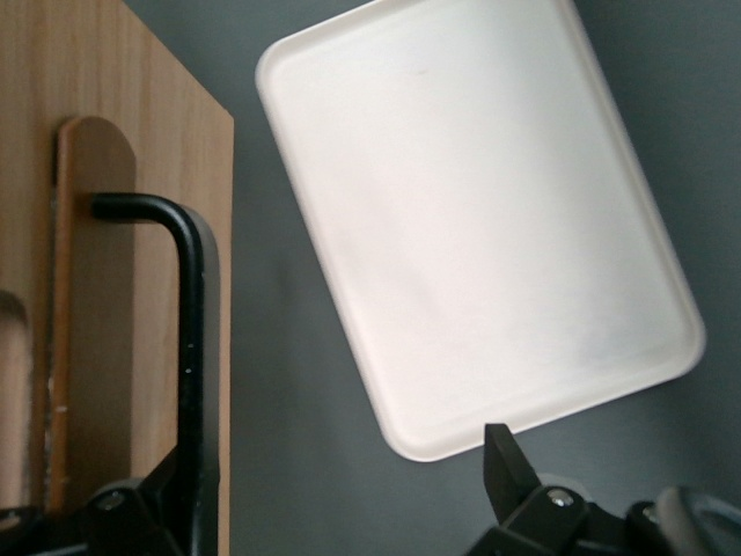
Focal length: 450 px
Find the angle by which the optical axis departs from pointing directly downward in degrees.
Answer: 6°
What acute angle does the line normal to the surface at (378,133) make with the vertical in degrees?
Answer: 0°
